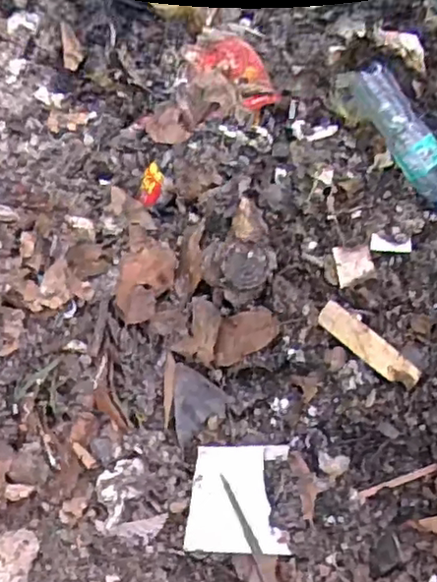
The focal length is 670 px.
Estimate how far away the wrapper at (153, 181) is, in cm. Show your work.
Opposite edges: (156, 162), (145, 206)
Physical span ~ 6.2 cm
Apparent span = sqrt((156 - 145)**2 + (206 - 162)**2) = 45 px
Depth = focal length * physical span / apparent span = 670 * 6.2 / 45 = 92.3 cm
